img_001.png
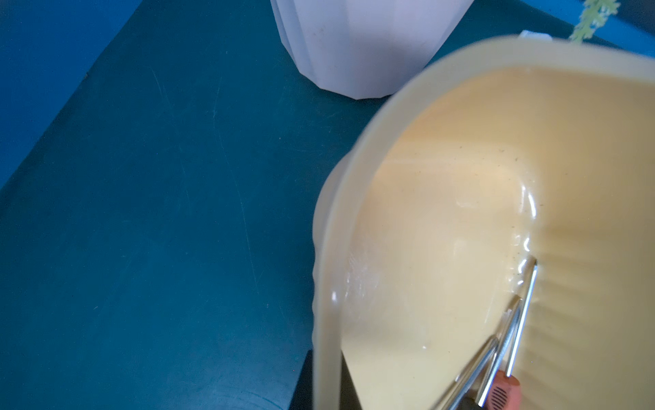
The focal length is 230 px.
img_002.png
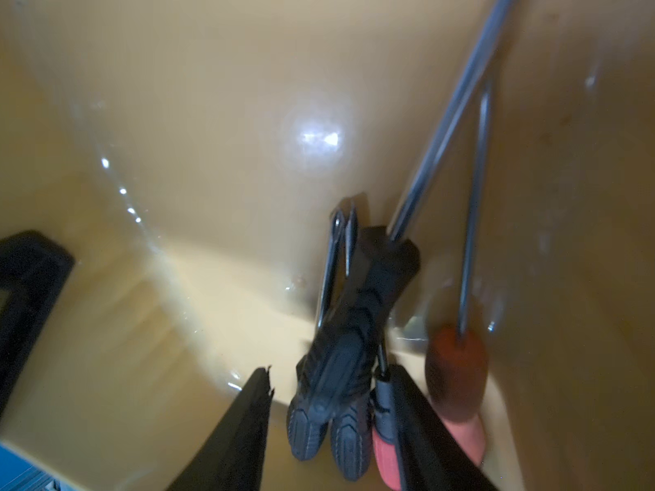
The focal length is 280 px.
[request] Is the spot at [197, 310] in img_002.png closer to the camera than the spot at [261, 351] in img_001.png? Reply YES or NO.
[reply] YES
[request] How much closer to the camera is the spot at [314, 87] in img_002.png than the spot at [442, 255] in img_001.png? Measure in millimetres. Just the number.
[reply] 79
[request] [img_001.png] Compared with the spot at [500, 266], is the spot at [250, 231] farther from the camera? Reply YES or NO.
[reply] YES
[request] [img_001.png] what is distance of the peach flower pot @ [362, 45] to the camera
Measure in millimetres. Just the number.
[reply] 154
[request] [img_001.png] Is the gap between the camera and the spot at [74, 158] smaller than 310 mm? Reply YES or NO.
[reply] YES
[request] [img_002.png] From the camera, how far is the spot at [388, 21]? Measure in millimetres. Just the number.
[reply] 55
